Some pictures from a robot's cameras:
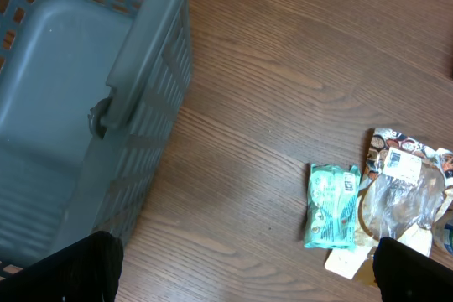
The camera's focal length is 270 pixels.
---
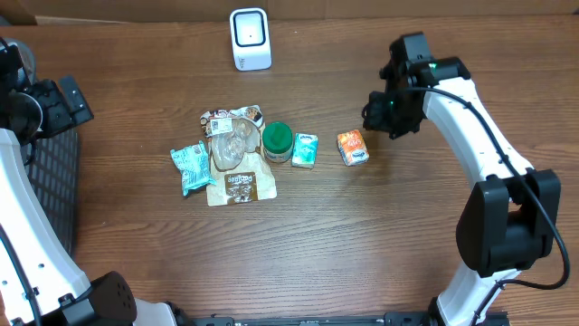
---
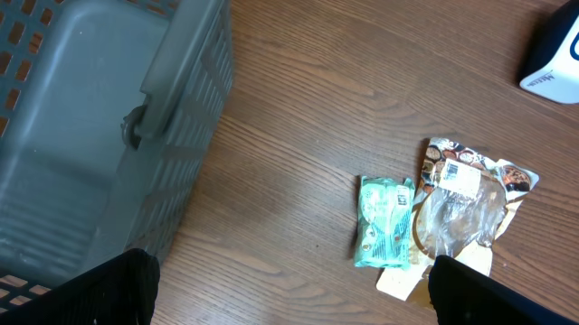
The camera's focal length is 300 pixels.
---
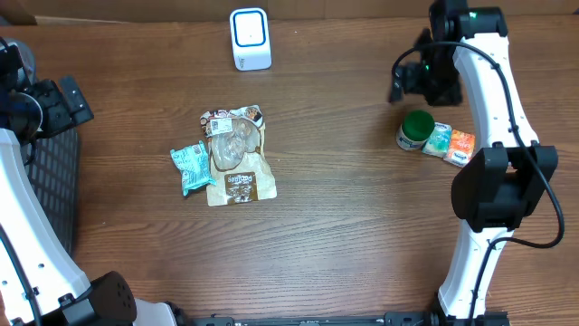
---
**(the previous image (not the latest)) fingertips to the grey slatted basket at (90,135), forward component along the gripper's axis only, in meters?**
Approx. 0.292 m

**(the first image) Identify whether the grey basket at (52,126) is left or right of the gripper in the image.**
Left

